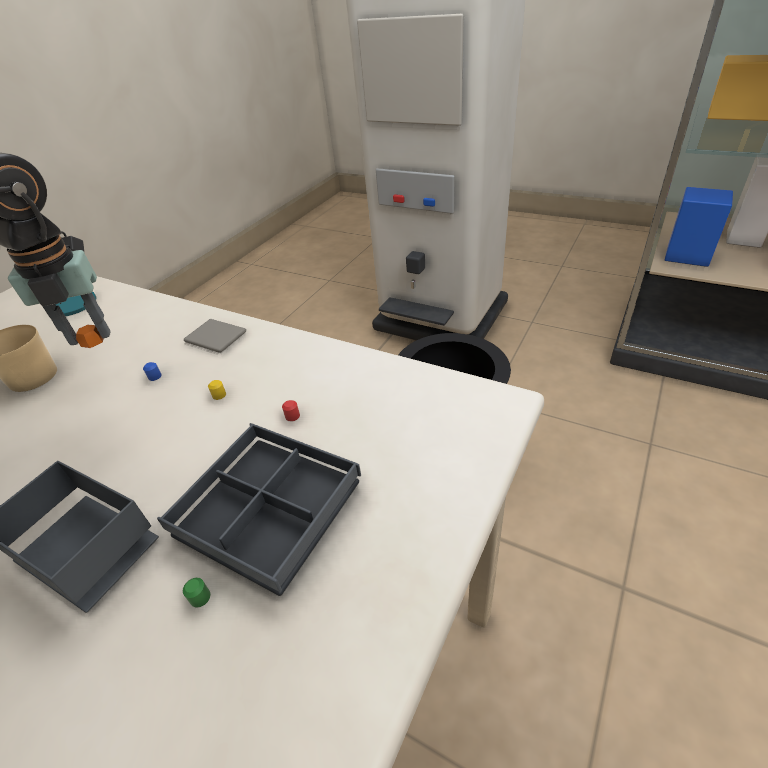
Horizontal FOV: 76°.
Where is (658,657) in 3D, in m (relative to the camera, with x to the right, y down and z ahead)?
(0.648, 0.645, 1.160)

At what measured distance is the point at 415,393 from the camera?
2.644 feet

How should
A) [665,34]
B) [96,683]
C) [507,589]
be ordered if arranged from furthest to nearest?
1. [665,34]
2. [507,589]
3. [96,683]

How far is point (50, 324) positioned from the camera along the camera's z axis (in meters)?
1.07

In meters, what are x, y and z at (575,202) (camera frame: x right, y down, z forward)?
(1.139, -1.080, 2.923)

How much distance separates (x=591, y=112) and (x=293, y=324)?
1.96 meters

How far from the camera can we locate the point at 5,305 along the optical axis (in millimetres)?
1157

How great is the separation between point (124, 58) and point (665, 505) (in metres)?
2.71

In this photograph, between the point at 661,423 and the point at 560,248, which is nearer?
the point at 661,423

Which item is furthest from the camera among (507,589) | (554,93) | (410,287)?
(554,93)

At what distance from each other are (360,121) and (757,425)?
5.581ft

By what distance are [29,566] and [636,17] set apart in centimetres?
306.8

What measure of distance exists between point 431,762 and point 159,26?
9.511ft

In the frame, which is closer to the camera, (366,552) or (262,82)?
(366,552)

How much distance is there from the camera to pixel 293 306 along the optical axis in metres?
2.49

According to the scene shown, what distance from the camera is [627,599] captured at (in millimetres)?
1266

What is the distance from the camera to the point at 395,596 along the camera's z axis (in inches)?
21.83

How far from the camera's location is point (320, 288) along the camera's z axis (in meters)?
2.60

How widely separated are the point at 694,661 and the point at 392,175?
1653 millimetres

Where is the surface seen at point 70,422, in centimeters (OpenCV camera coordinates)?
(-52.6, 6.5, 82.4)

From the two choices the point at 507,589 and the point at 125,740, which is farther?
the point at 507,589

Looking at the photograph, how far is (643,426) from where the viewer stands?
1698mm

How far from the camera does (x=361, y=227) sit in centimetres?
314.6
